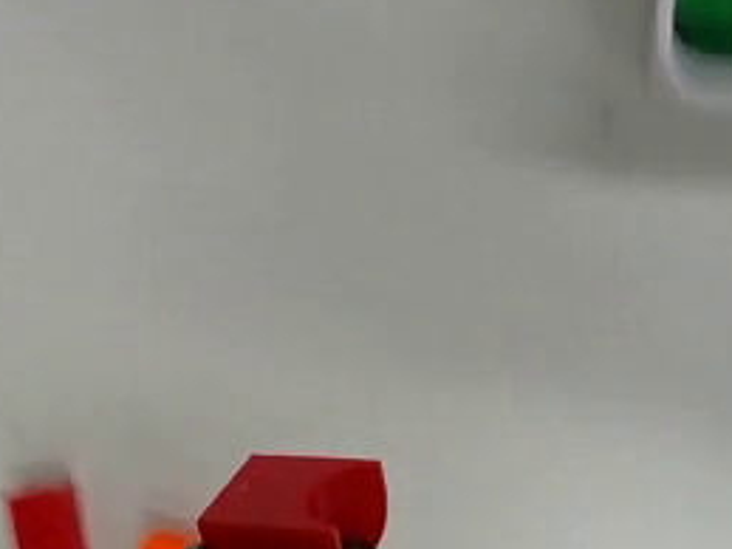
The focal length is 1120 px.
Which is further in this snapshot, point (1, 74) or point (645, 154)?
point (1, 74)

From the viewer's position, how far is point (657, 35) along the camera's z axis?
9.75 inches

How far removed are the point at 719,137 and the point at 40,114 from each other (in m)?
0.160

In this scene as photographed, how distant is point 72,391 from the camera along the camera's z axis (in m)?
0.283

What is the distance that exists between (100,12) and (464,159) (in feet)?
0.312

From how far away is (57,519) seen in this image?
0.280 meters

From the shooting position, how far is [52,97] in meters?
0.280

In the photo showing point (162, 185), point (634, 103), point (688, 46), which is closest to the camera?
point (688, 46)

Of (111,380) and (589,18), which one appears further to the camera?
(111,380)

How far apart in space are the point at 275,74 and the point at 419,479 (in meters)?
0.101

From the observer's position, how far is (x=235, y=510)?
0.134 meters

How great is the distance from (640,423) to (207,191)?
116mm

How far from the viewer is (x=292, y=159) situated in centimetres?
26.9

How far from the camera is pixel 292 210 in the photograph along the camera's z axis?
27.0cm

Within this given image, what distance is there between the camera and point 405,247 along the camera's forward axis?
26.5 cm

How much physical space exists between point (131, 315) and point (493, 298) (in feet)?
0.295

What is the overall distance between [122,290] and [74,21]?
66mm

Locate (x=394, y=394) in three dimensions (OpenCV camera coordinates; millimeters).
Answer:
(7, 29, 267)

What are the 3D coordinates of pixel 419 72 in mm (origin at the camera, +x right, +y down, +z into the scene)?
(12, -45, 262)

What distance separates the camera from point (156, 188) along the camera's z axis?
276mm

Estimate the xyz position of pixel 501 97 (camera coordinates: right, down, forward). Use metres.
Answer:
(0.030, -0.039, 0.259)

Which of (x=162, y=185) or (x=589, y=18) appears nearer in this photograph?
(x=589, y=18)

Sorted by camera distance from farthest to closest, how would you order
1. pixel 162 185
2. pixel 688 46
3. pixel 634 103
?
pixel 162 185 > pixel 634 103 > pixel 688 46
